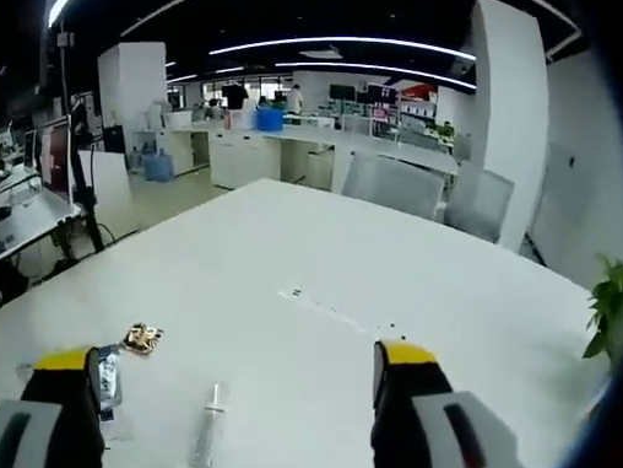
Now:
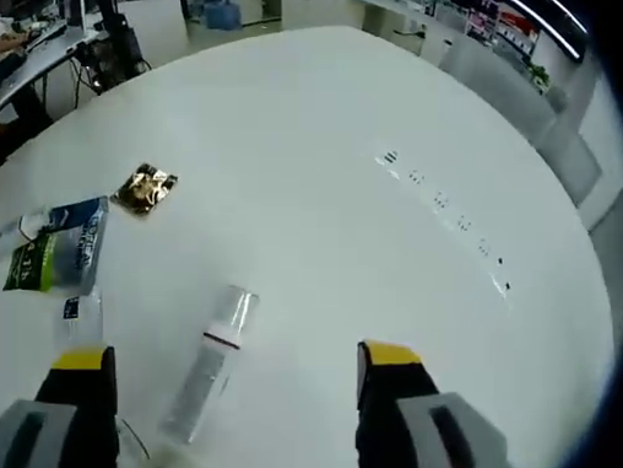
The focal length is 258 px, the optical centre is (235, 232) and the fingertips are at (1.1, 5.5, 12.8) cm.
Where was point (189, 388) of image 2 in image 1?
[203, 437]
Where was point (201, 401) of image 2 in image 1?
[210, 441]
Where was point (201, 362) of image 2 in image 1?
[206, 421]
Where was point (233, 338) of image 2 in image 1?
[219, 407]
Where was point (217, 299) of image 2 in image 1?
[205, 392]
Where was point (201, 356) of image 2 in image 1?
[205, 419]
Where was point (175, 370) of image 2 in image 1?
[187, 432]
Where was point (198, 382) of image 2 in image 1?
[207, 432]
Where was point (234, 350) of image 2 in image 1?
[221, 413]
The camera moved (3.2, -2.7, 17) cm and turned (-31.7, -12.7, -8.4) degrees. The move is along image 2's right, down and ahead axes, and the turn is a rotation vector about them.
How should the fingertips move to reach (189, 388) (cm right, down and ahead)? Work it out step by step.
Match in image 1: (203, 437)
Lens distortion: too large to triangulate
Depth by eye: about 14.7 cm
Right of the camera: about -3.0 cm
Down from the camera: about 10.4 cm
From the fingertips = (right, down, depth) - fingertips = (-3.0, 10.4, 14.7) - (1.1, 5.5, 12.8) = (-4.1, 4.9, 1.9) cm
Is that point where the fingertips would close? no
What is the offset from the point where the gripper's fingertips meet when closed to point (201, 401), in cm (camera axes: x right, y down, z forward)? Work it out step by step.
Match in image 1: (210, 441)
Lens distortion: too large to triangulate
Depth by eye: about 14.1 cm
Right of the camera: about -2.2 cm
Down from the camera: about 10.9 cm
From the fingertips = (right, down, depth) - fingertips = (-2.2, 10.9, 14.1) - (1.1, 5.5, 12.8) = (-3.3, 5.4, 1.3) cm
Is that point where the fingertips would close? no
